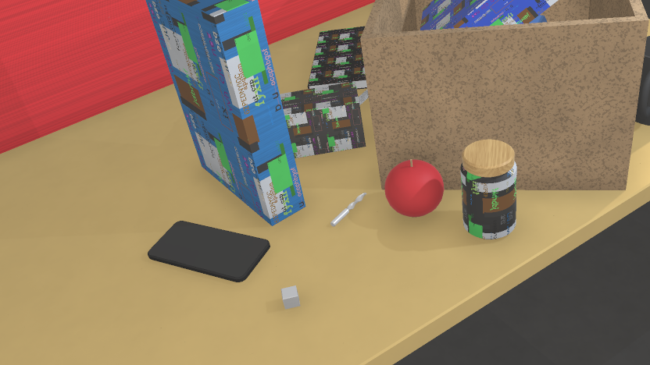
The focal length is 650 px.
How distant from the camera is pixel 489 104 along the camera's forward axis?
762mm

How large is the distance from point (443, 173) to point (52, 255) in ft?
1.756

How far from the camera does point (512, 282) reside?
73.0 centimetres

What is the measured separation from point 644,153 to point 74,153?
874 millimetres

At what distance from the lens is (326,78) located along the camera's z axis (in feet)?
3.693

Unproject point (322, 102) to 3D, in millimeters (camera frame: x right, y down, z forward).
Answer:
(-4, -115, 936)

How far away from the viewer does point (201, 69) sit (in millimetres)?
787

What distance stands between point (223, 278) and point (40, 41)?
59.5 centimetres

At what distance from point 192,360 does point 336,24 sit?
85.7 cm

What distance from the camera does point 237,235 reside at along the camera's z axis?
0.833m

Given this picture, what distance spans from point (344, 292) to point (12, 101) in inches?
28.63

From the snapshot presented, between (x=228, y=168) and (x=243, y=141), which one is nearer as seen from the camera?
(x=243, y=141)

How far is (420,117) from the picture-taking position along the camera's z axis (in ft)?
2.602

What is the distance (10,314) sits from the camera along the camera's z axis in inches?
31.29

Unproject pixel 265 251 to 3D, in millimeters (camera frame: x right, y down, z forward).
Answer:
(-74, 86, 805)

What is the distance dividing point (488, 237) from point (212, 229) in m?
0.352

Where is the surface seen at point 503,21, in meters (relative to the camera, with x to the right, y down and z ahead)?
(0.215, -0.194, 0.786)

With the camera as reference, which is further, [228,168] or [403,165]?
[228,168]

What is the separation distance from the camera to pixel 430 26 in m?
0.873

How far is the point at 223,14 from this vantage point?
68.5 centimetres
